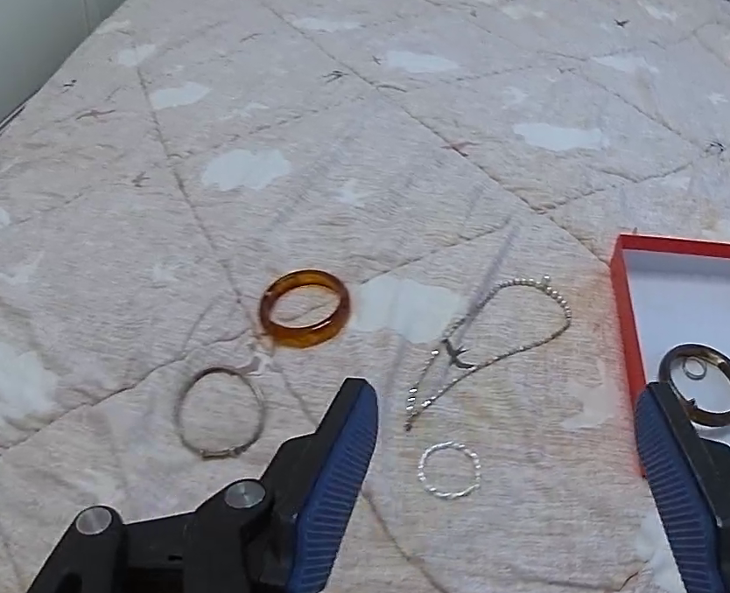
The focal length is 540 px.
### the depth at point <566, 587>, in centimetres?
27.0 centimetres

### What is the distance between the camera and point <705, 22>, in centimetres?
90.3 centimetres

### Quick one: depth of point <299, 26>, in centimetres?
89.2 centimetres

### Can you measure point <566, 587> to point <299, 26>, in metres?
0.936 metres

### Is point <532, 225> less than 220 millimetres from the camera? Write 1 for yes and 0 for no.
0

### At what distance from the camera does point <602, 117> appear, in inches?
25.1 inches

